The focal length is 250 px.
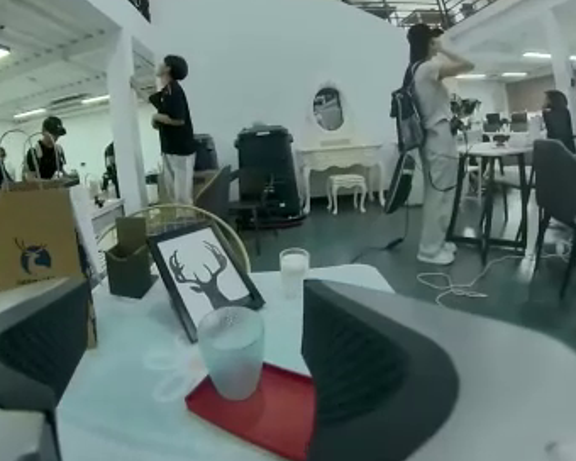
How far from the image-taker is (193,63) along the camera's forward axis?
2.531 metres

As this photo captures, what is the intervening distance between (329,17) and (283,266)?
11.334ft

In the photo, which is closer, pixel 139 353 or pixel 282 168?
pixel 139 353

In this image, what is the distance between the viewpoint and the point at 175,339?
393 millimetres

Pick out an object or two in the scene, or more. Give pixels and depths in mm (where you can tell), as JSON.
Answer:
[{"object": "cup", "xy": [232, 353], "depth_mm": 288}, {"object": "tray", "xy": [278, 414]}]

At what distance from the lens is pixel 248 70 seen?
265.5cm

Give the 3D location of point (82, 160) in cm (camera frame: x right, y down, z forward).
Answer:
(-371.2, -113.5, 355.2)

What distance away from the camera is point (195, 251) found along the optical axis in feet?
1.551

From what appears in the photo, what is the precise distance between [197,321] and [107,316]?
0.189 metres

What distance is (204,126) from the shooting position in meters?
2.739

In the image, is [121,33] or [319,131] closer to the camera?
[121,33]

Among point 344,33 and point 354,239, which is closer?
point 354,239

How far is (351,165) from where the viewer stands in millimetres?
2979

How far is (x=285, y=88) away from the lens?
2.794 meters

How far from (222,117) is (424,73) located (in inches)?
84.84

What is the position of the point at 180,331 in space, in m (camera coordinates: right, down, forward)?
(-0.168, 0.178, 0.413)

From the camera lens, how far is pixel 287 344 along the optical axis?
404mm

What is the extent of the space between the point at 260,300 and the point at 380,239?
1.997m
